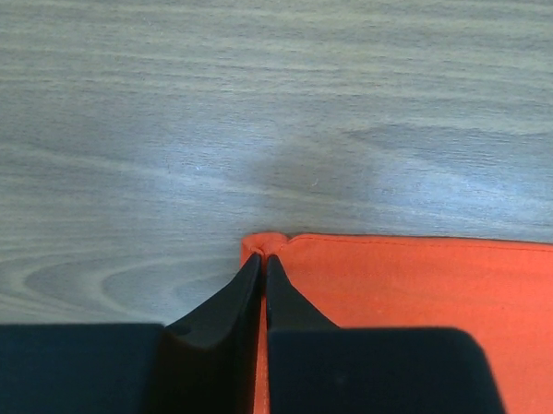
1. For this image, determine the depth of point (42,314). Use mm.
163
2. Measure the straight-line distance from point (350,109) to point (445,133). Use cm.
4.1
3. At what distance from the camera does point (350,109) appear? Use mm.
153
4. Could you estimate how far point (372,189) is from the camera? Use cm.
15.4
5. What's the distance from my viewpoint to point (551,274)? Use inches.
6.0
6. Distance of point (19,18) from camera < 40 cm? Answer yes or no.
yes
